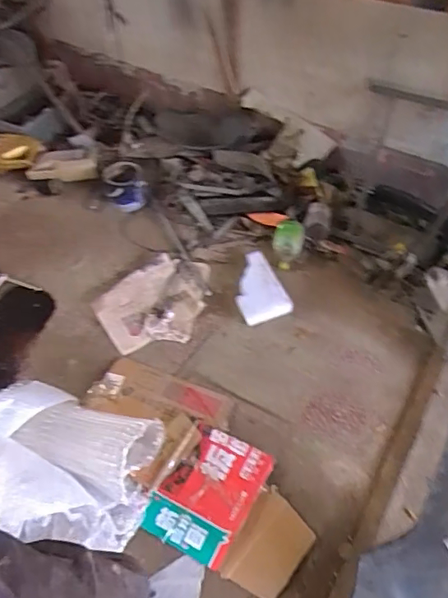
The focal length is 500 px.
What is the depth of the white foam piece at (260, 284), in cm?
195.4
